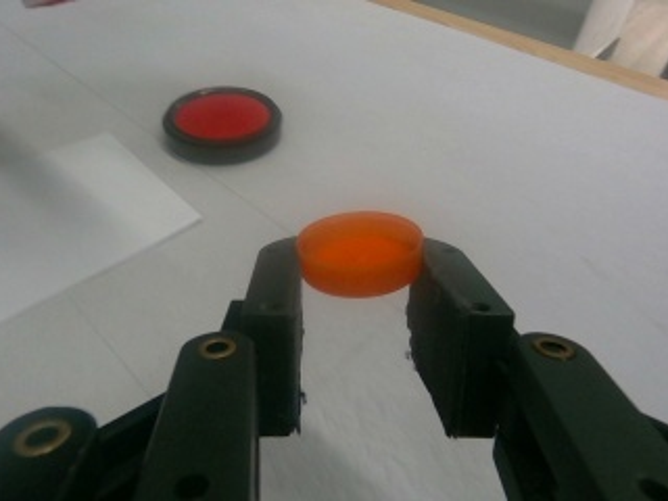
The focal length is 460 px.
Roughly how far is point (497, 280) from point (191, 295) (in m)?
0.131

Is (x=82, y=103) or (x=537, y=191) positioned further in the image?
(x=82, y=103)

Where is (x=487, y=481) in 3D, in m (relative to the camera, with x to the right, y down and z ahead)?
(0.047, 0.071, 0.141)

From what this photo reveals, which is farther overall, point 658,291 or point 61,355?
point 658,291

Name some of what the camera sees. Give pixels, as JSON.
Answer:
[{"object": "orange cap", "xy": [360, 251]}]

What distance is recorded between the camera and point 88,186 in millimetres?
228

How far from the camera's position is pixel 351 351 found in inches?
6.72

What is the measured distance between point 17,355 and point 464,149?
245 millimetres

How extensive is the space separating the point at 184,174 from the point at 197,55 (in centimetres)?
15.4

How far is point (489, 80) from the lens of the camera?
34.4cm

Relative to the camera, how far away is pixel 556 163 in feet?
0.884

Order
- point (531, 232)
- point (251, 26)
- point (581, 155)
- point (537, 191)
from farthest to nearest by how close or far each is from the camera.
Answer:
point (251, 26), point (581, 155), point (537, 191), point (531, 232)

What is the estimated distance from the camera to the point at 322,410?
15.4 cm

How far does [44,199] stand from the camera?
0.219 m

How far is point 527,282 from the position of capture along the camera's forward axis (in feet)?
0.661

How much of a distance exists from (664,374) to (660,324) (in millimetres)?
25

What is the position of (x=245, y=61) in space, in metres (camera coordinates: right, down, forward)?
(-0.068, -0.144, 0.342)

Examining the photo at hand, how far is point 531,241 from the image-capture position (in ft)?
0.724
